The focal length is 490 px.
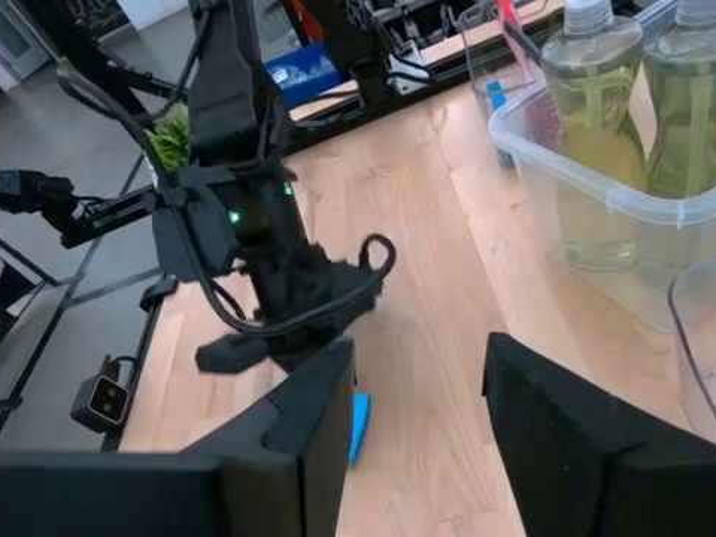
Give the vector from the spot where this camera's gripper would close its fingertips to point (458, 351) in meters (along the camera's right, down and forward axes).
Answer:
(0.077, 0.054, 0.317)

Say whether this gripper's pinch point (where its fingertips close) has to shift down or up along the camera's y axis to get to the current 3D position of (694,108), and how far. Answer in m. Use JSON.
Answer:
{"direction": "up", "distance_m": 0.114}

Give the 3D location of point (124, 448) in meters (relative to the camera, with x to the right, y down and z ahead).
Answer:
(-0.245, 0.189, 0.507)

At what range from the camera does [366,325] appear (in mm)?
490

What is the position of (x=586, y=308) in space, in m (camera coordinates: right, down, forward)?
(0.195, 0.034, 0.404)

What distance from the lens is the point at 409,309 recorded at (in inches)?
18.99

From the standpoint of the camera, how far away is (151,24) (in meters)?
5.127

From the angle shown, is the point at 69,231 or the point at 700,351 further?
the point at 69,231

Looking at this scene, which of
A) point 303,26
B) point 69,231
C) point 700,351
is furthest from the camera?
point 303,26

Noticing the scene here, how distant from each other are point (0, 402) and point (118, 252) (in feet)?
3.007

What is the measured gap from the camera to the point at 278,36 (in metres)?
2.762

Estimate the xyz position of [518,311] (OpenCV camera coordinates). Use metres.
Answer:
(0.145, 0.038, 0.430)

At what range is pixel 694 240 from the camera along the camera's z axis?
11.18 inches

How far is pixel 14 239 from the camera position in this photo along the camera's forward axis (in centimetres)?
290.6

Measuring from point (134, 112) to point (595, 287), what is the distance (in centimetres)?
67.5

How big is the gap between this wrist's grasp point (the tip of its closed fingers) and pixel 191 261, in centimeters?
25.5

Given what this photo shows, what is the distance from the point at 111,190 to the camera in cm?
319.8

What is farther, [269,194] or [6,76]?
[6,76]

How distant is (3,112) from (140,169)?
11.535 ft

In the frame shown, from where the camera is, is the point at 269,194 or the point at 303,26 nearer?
the point at 269,194

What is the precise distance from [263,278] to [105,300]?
7.637 feet

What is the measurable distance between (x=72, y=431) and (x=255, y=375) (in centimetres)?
171.6

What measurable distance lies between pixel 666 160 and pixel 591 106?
6.0 cm

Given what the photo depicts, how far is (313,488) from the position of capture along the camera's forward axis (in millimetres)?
65

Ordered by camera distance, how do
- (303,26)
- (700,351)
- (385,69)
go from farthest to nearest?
(303,26) → (385,69) → (700,351)

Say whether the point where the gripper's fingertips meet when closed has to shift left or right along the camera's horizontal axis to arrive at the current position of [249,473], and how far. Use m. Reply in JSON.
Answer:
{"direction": "left", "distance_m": 0.023}

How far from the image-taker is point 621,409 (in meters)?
0.068
